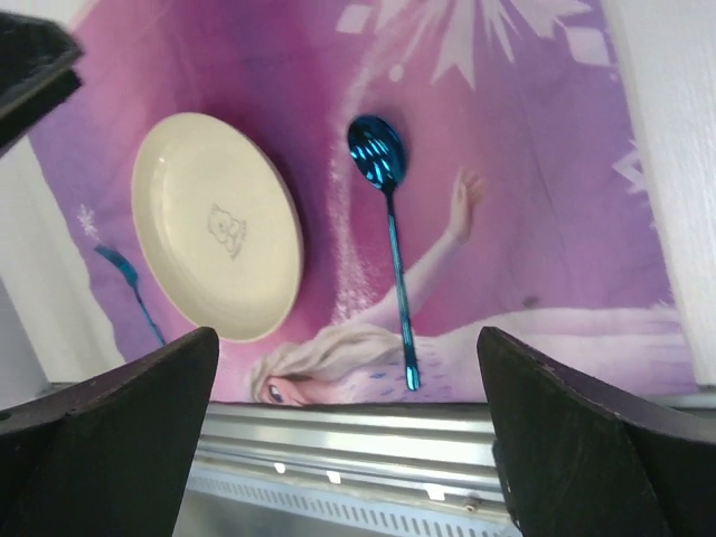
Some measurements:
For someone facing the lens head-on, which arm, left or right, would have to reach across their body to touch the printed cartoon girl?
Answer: right
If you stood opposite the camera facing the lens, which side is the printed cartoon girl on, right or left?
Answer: left
